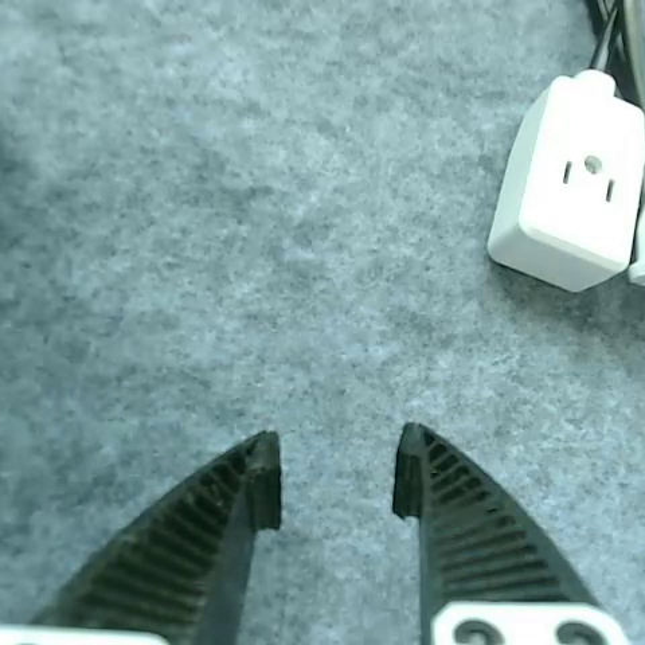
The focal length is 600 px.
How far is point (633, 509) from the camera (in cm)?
15.5
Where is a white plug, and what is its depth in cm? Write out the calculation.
Location: (571, 188)
Endpoints: (550, 283), (603, 74)
Apparent size = sqrt((603 - 550)^2 + (283 - 74)^2) = 216 px
Real size ≈ 5.6 cm
Depth = focal length * real size / apparent size = 600 * 5.6 / 216 = 15.6 cm
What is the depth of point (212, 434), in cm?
13.7
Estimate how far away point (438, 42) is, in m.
0.167
